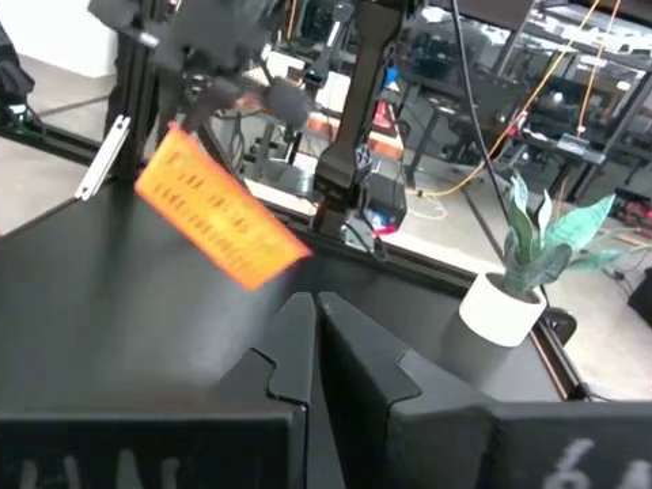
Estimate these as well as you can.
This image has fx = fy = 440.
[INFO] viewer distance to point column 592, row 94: 4.1 m
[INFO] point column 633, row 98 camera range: 4.1 m
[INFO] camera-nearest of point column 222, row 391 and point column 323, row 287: Point column 222, row 391
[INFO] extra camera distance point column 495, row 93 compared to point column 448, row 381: 3.7 m
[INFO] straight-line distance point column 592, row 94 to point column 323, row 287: 4.5 m
